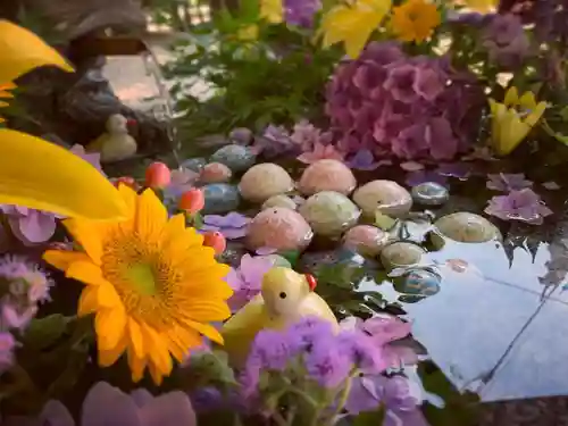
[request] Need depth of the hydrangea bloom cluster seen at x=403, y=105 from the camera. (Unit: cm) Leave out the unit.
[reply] 130
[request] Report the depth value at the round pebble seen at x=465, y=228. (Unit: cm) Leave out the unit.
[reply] 114
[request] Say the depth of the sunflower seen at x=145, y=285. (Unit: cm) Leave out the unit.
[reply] 76
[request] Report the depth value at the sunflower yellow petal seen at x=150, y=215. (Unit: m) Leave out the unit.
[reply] 0.77
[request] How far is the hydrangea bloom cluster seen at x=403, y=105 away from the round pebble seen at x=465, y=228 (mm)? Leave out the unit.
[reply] 207
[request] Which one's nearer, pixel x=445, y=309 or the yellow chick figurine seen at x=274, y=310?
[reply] yellow chick figurine seen at x=274, y=310
